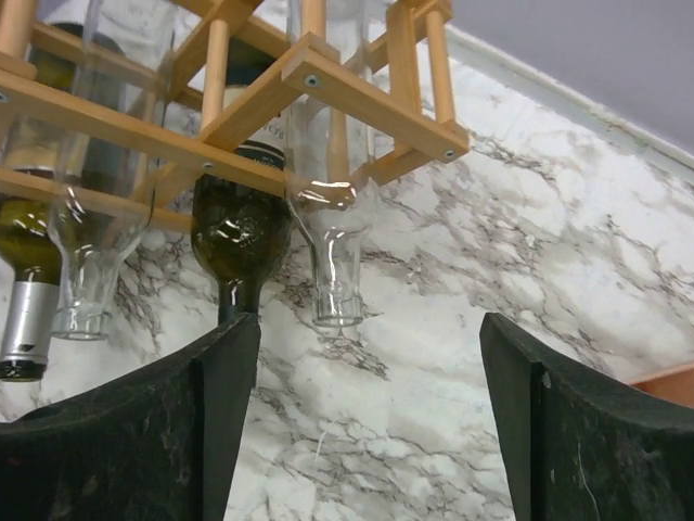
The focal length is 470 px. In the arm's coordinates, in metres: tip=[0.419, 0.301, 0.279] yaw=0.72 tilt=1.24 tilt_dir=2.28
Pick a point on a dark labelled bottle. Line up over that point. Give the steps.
Dark labelled bottle: pixel (16, 221)
Where the gripper would land: (378, 400)
Error right in the picture ≈ -0.264 m
Error up in the picture ≈ 0.117 m
Picture right, in the arm's axes = (cos(yaw), sin(yaw)) = (cos(0.72), sin(0.72)) = (0.752, 0.659)
Picture up, in the arm's axes = (-sin(yaw), cos(yaw)) = (-0.659, 0.752)
Move = error right × picture right + error up × picture up = -0.264 × (0.752, 0.659) + 0.117 × (-0.659, 0.752) = (-0.276, -0.086) m
New position = tip + move = (0.419, 0.301) + (-0.276, -0.086) = (0.143, 0.215) m
Length of the move = √((-0.276)² + (-0.086)²) = 0.289 m
Lined up to begin with (within 0.02 m)? 0.289 ≥ 0.02, so no
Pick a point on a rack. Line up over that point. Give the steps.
Rack: pixel (4, 94)
Where the gripper would land: (378, 400)
Error right in the picture ≈ -0.179 m
Error up in the picture ≈ 0.122 m
Picture right, in the arm's axes = (cos(yaw), sin(yaw)) = (cos(0.72), sin(0.72)) = (0.752, 0.659)
Picture up, in the arm's axes = (-sin(yaw), cos(yaw)) = (-0.659, 0.752)
Move = error right × picture right + error up × picture up = -0.179 × (0.752, 0.659) + 0.122 × (-0.659, 0.752) = (-0.215, -0.026) m
New position = tip + move = (0.419, 0.301) + (-0.215, -0.026) = (0.204, 0.275) m
Length of the move = √((-0.215)² + (-0.026)²) = 0.217 m
Lined up to begin with (within 0.02 m)? 0.217 ≥ 0.02, so no
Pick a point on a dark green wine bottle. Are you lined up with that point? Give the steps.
Dark green wine bottle: pixel (241, 216)
Where the gripper would land: (378, 400)
Error right in the picture ≈ -0.099 m
Error up in the picture ≈ 0.119 m
Picture right, in the arm's axes = (cos(yaw), sin(yaw)) = (cos(0.72), sin(0.72)) = (0.752, 0.659)
Picture up, in the arm's axes = (-sin(yaw), cos(yaw)) = (-0.659, 0.752)
Move = error right × picture right + error up × picture up = -0.099 × (0.752, 0.659) + 0.119 × (-0.659, 0.752) = (-0.153, 0.024) m
New position = tip + move = (0.419, 0.301) + (-0.153, 0.024) = (0.266, 0.325) m
Length of the move = √((-0.153)² + 0.024²) = 0.155 m
Lined up (within 0.02 m)? 0.155 ≥ 0.02, so no
